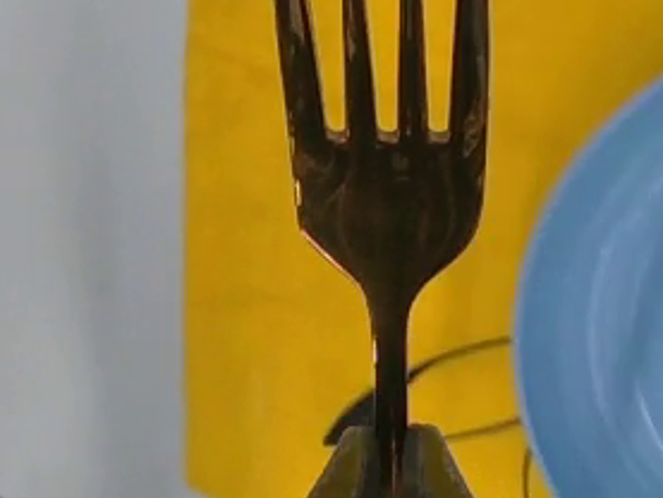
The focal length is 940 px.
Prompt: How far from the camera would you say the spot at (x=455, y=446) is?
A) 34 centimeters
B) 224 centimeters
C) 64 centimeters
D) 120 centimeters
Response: A) 34 centimeters

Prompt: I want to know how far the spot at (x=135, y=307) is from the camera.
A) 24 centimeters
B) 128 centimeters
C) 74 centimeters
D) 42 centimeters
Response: D) 42 centimeters

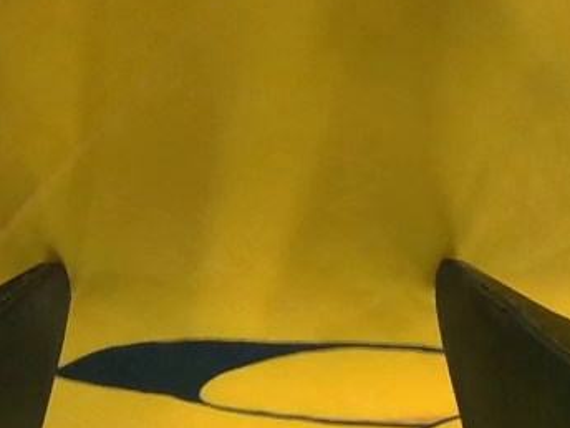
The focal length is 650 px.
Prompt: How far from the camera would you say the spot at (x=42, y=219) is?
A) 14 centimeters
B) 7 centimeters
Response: A) 14 centimeters

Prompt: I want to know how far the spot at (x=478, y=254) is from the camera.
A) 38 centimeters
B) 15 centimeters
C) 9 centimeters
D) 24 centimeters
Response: B) 15 centimeters

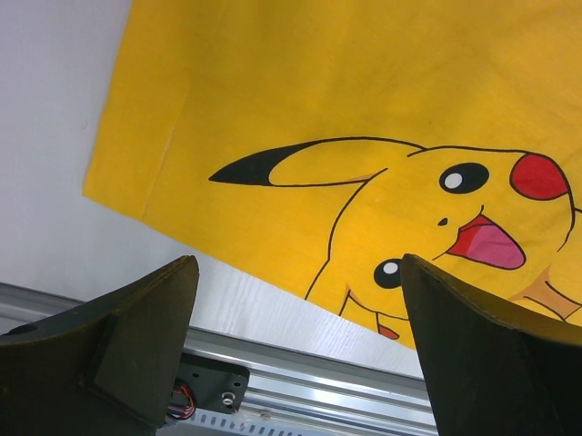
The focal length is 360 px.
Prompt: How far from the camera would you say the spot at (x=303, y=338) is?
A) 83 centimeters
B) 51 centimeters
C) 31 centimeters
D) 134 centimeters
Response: C) 31 centimeters

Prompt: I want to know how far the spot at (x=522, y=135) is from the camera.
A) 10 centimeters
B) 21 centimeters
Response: B) 21 centimeters

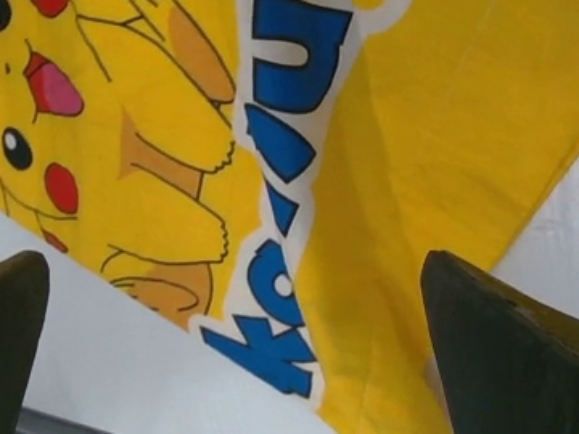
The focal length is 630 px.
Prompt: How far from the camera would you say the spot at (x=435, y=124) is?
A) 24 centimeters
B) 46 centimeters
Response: A) 24 centimeters

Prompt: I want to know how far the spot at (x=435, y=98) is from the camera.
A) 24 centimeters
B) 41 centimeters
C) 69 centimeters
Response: A) 24 centimeters

